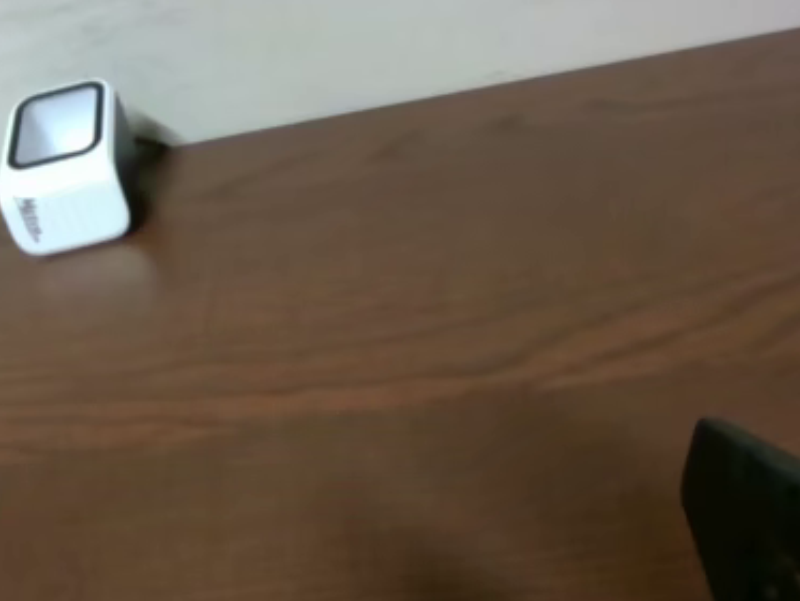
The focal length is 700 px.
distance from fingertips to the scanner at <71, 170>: 424 millimeters
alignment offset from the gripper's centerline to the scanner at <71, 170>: 174 millimeters to the left, 84 millimeters down
